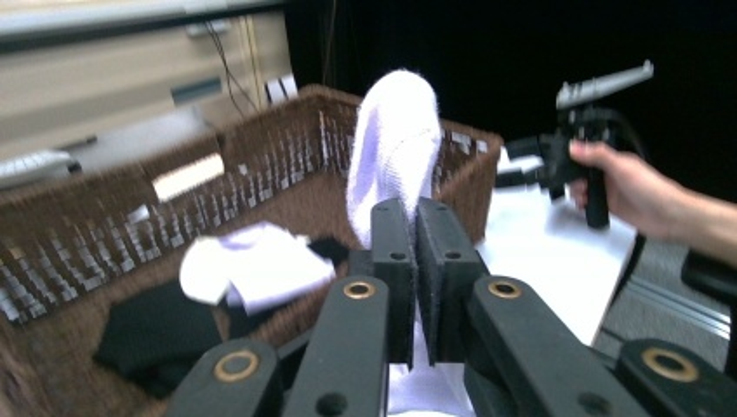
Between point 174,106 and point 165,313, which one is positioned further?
point 174,106

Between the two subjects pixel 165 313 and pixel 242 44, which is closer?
pixel 165 313

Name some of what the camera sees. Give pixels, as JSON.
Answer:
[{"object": "lilac sock", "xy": [395, 160]}]

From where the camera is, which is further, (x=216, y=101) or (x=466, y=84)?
(x=216, y=101)

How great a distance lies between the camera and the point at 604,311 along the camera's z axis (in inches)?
13.59

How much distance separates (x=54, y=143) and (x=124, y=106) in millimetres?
255

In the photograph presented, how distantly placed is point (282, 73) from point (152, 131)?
35.68 inches

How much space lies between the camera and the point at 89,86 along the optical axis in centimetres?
129.4

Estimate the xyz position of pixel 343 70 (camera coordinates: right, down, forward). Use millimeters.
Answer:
(-105, -604, 1652)

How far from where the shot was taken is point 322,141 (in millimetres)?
524

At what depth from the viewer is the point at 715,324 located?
113.0 centimetres

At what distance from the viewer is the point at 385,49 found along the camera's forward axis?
154.7 centimetres

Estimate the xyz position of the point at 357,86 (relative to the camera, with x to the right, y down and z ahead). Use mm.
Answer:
(-46, -566, 1748)

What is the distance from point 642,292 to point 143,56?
193.6 centimetres

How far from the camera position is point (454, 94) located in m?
1.392

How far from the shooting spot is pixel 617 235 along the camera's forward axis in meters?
0.430

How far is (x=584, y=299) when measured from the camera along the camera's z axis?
1.168ft

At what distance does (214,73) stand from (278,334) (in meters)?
1.654
